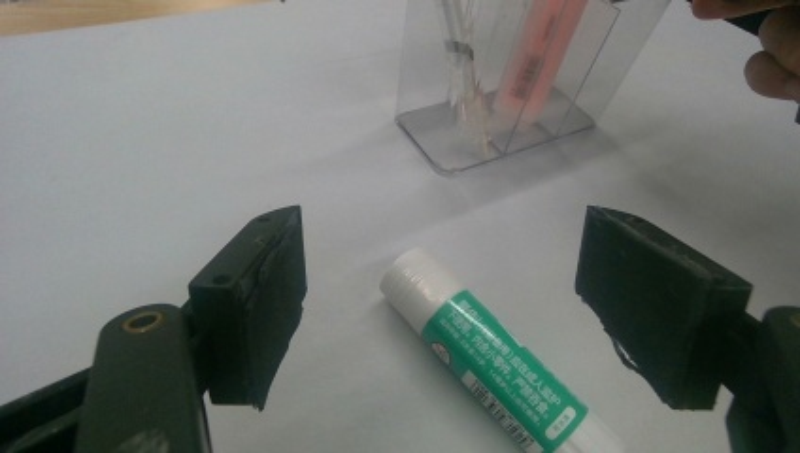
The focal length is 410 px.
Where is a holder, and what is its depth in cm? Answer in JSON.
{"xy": [516, 67], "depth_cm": 19.5}
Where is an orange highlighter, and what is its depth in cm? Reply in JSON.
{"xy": [546, 61], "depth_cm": 19.6}
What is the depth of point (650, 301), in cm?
7.7
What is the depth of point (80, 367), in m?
0.147
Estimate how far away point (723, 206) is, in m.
0.236
